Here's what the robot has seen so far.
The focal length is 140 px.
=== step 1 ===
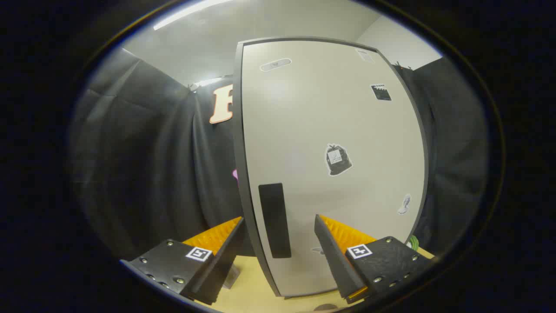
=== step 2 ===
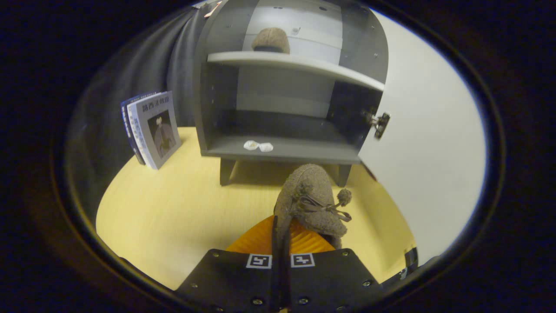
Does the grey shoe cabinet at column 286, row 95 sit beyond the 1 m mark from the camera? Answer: no
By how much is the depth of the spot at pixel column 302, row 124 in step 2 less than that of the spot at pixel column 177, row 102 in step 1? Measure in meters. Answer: 0.202 m
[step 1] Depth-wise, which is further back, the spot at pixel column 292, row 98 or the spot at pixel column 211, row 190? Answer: the spot at pixel column 211, row 190
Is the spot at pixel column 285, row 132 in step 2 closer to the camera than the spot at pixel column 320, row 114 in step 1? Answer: no
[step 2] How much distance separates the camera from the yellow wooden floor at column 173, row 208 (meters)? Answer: 0.244 m
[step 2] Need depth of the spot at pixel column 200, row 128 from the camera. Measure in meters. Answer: 0.212 m
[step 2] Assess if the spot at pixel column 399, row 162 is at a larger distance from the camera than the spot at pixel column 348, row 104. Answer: no
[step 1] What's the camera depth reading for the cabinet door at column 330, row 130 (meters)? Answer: 0.190 m
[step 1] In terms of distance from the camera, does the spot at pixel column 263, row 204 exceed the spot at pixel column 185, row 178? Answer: no
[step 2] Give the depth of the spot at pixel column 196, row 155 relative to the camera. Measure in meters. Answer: 0.412 m
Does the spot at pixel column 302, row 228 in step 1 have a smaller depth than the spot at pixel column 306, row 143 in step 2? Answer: yes
